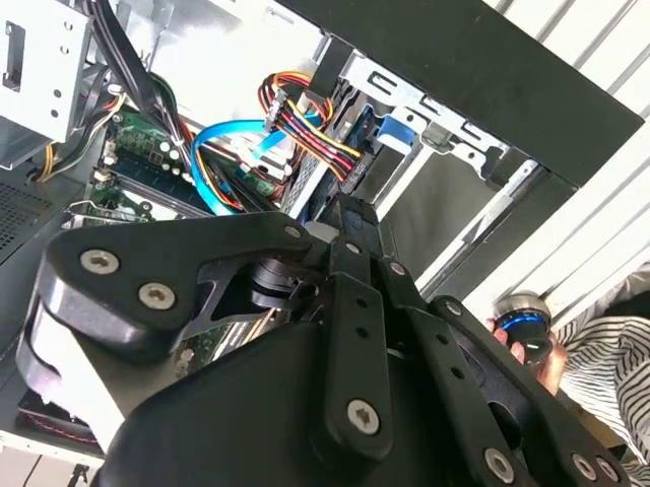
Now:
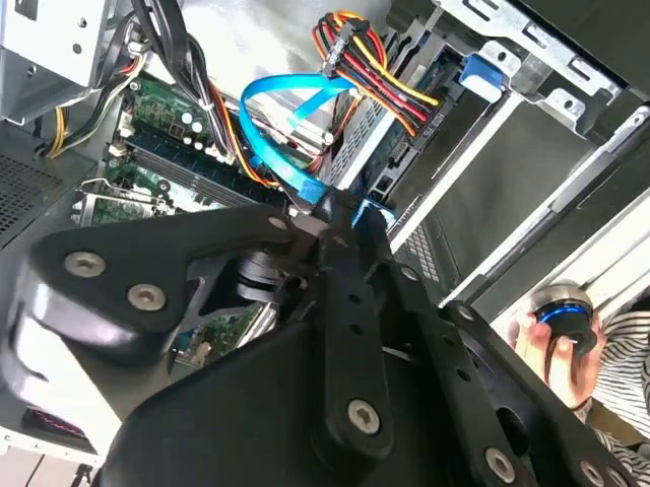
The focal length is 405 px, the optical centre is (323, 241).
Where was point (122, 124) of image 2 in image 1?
[106, 151]
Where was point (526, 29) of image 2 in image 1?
[423, 101]
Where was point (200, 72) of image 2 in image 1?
[171, 112]
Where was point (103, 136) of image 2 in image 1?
[89, 162]
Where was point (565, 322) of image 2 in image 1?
[522, 330]
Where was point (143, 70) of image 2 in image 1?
[125, 104]
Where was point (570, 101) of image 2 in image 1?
[472, 153]
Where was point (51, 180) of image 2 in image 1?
[41, 203]
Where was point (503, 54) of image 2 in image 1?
[411, 116]
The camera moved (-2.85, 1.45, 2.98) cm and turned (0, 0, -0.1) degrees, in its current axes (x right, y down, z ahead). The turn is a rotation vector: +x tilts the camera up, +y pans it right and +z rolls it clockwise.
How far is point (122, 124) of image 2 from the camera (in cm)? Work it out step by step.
Same point in image 1: (106, 151)
Lens distortion: small
Without the rotation = (106, 151) rotated by (0, 0, 0.1) degrees = (106, 151)
Parallax in y = 151 − 124 = 27 px
Pixels from centre = 151 − 241 = -90 px
Depth = (focal length × move down − pixels from centre × move ahead) ÷ parallax = (405 × 1.45 − (-90) × 2.98) ÷ 27 = (587.25 − (-268.2)) ÷ 27 = 855.45 ÷ 27 = 31.7 cm
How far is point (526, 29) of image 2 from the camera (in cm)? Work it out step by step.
Same point in image 1: (423, 101)
Lens distortion: small
Without the rotation = (423, 101) rotated by (0, 0, 0.1) degrees = (423, 101)
Parallax in x = 423 − 526 = -103 px
Pixels from centre = 423 − 323 = 100 px
Depth = (focal length × move right − pixels from centre × move ahead) ÷ parallax = (405 × (-2.85) − 100 × 2.98) ÷ (-103) = (-1154.25 − 298) ÷ (-103) = -1452.25 ÷ (-103) = 14.1 cm
